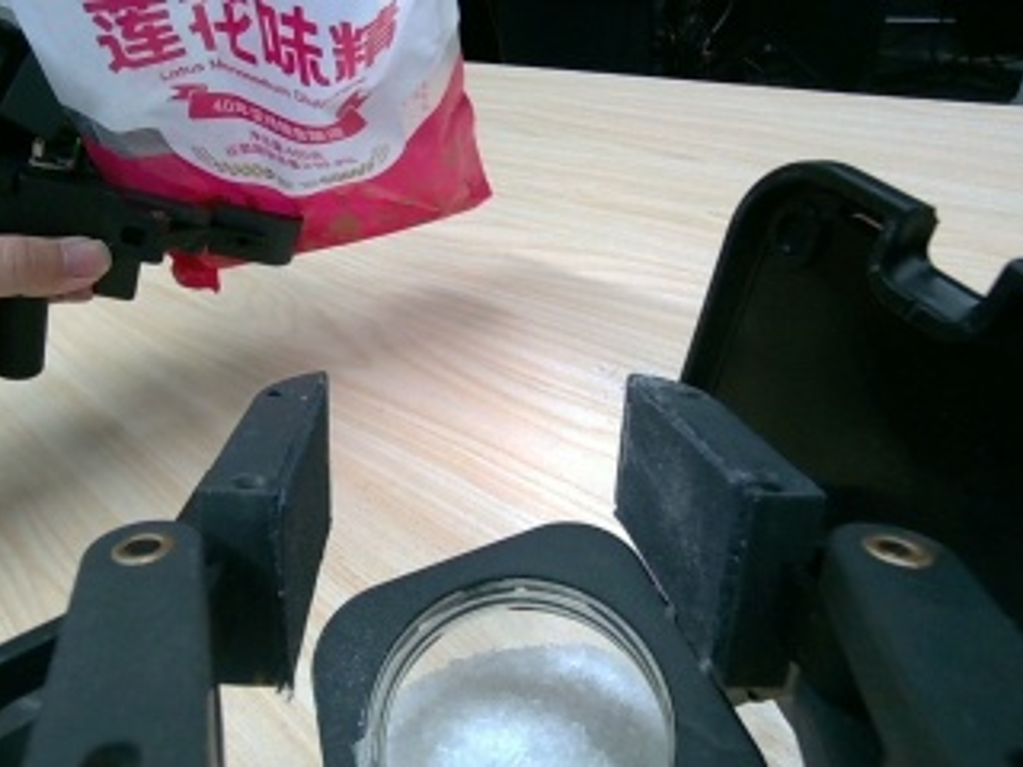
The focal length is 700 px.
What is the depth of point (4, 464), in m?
0.347
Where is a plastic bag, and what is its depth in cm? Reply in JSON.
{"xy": [266, 103], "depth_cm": 23.5}
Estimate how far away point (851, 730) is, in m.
0.063
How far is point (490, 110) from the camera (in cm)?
55.1
